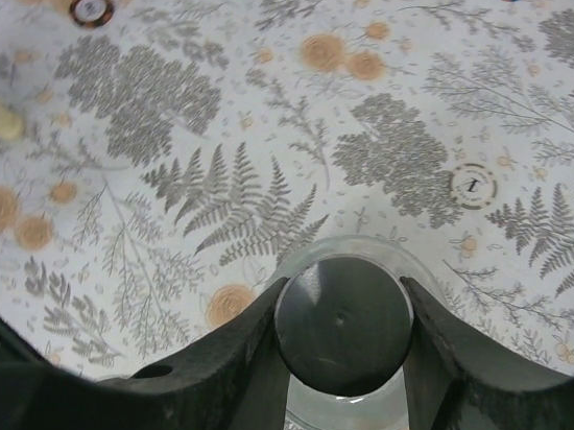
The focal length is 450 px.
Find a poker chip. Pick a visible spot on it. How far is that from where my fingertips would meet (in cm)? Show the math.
Where the fingertips would meet: pixel (346, 288), depth ≈ 14.9 cm
Poker chip: pixel (91, 8), depth ≈ 41.0 cm
Forward = object depth − fingertip depth = 41.0 − 14.9 = 26.1 cm
Right of the fingertips ≈ -23.5 cm
Down from the fingertips ≈ -22.4 cm
Distance = √(forward² + right² + down²) = √(26.1² + (-23.5)² + (-22.4)²) = 41.7 cm
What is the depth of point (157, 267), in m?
0.353
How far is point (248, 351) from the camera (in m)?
0.090
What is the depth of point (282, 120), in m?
0.386
